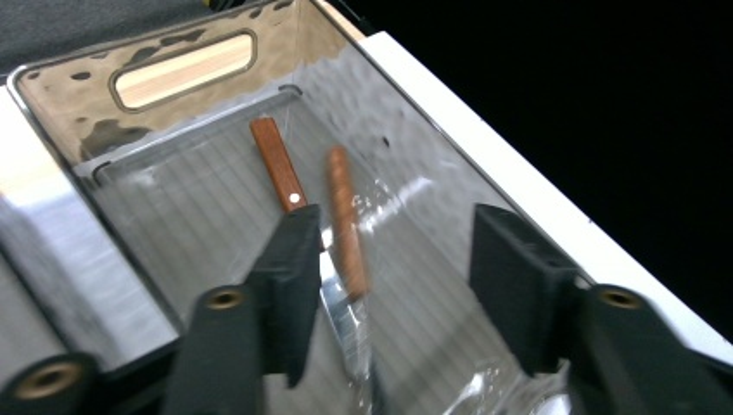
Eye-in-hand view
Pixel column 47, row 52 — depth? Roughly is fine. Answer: The z-distance from the camera to pixel column 47, row 52 is 104 cm.
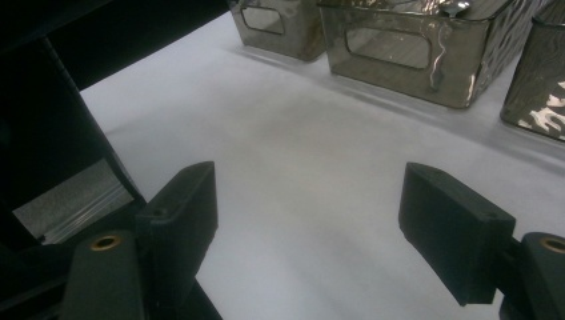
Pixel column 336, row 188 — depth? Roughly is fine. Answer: The z-distance from the camera to pixel column 336, row 188 is 22 cm.
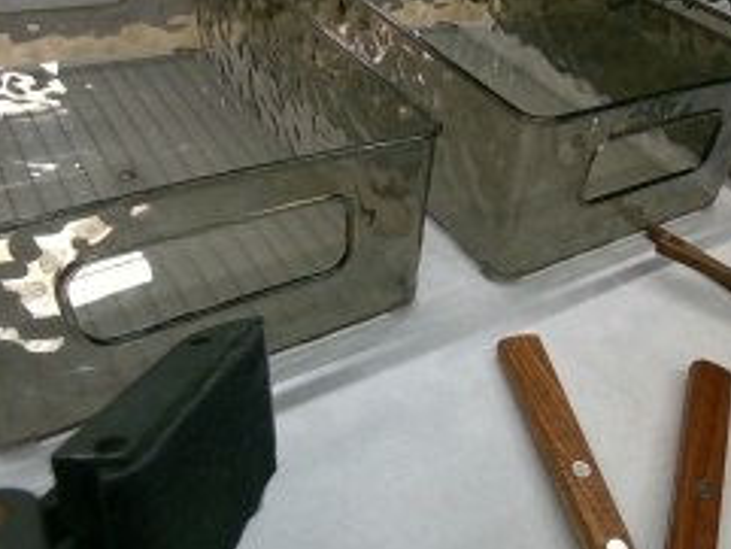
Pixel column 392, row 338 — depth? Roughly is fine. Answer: The z-distance from the camera to pixel column 392, row 338 is 25 cm.
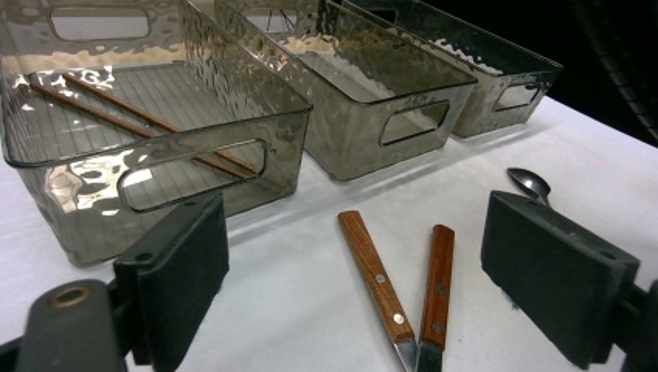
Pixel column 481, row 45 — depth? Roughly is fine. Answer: The z-distance from the camera to pixel column 481, row 45 is 48 cm.
